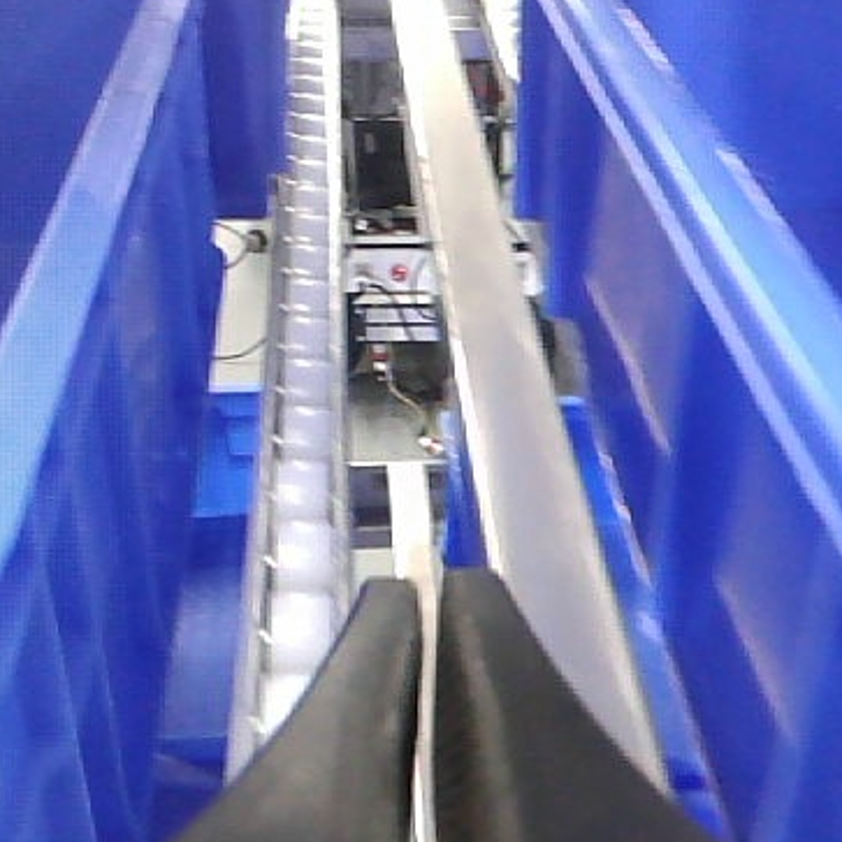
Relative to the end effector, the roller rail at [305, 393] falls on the left.
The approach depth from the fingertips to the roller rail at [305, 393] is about 14.3 inches.
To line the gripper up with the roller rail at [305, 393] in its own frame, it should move 2.0 inches to the left and 4.9 inches down.
